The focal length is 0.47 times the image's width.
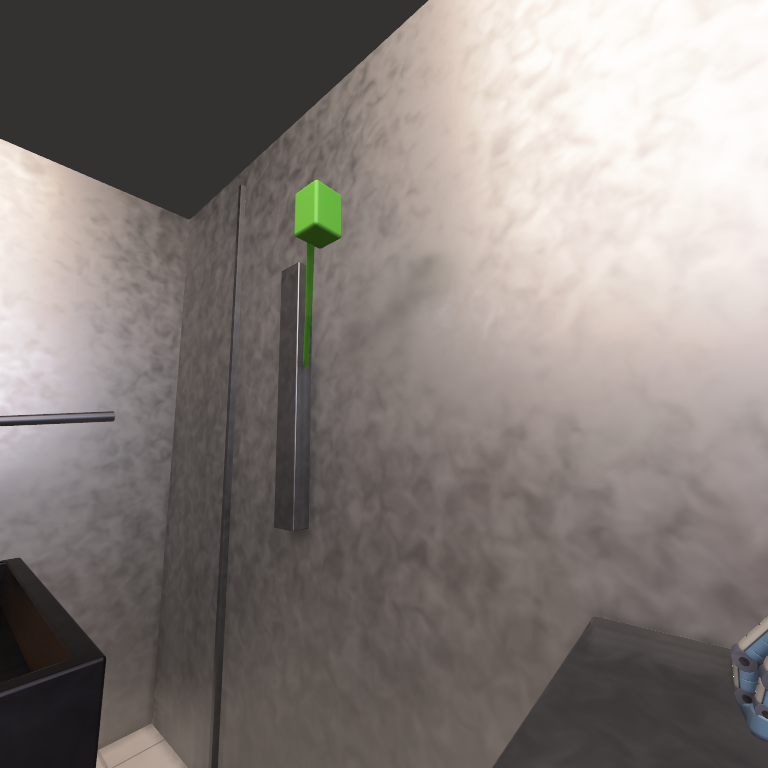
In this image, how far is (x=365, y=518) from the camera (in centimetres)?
101.1

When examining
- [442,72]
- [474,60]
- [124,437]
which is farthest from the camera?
[124,437]

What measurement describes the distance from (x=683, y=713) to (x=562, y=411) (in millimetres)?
437

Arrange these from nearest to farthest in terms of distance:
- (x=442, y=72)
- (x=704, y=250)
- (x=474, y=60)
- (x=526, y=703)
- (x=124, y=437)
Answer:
(x=704, y=250), (x=526, y=703), (x=474, y=60), (x=442, y=72), (x=124, y=437)

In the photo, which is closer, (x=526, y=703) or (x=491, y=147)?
(x=526, y=703)

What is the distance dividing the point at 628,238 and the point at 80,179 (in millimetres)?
2207

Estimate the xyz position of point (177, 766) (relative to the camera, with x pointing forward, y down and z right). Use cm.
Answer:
(144.8, 146.4, -79.0)

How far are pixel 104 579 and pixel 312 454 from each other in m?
1.228

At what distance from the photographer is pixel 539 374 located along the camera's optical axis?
2.487 ft

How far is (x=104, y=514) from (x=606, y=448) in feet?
6.345

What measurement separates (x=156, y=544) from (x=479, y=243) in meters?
1.910

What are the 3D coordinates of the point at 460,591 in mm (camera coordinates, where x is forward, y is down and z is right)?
(813, 446, 164)

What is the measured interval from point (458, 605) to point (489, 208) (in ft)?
2.914

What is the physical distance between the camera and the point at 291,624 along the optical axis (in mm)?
1153

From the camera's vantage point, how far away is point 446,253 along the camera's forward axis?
3.084 feet

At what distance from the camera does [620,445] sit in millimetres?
654

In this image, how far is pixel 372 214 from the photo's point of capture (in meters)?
1.132

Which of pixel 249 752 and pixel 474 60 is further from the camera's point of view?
pixel 249 752

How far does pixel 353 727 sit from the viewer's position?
956 millimetres

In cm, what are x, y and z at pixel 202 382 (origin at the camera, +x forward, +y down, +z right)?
(174.8, -0.7, -83.9)

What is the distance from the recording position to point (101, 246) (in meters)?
1.757

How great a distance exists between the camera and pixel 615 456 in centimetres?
65.7

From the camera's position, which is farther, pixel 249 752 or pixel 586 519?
pixel 249 752
